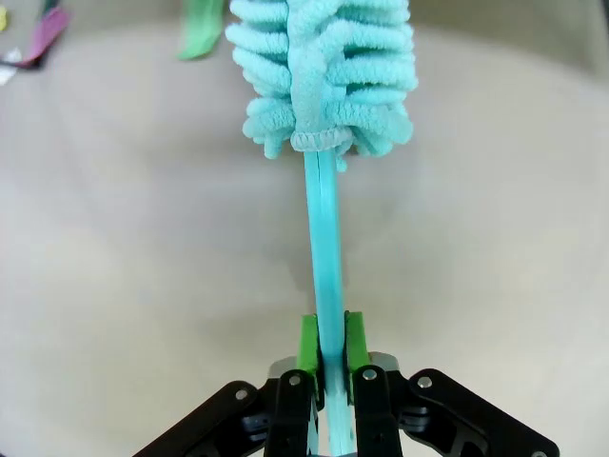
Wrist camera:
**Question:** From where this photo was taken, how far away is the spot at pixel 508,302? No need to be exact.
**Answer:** The spot at pixel 508,302 sits about 186 mm away.

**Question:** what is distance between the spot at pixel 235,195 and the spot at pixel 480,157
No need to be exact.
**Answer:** They're about 132 mm apart.

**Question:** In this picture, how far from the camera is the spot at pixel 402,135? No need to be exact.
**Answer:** Its depth is about 122 mm.

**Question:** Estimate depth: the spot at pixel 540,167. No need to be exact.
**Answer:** Roughly 170 mm from the viewpoint.

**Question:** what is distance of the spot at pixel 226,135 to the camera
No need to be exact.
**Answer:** It's roughly 165 mm from the lens.

